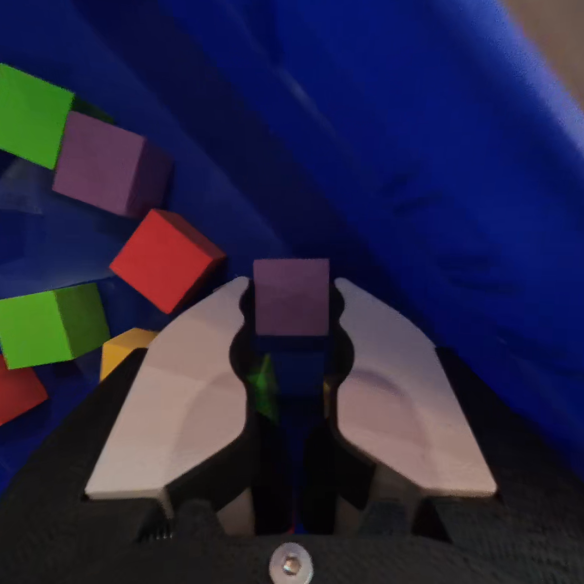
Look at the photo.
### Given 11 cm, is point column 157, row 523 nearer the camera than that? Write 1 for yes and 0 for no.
1

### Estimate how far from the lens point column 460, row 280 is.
9.3 cm

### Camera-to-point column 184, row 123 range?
14.4 cm

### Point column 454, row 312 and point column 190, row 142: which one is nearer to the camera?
Point column 454, row 312

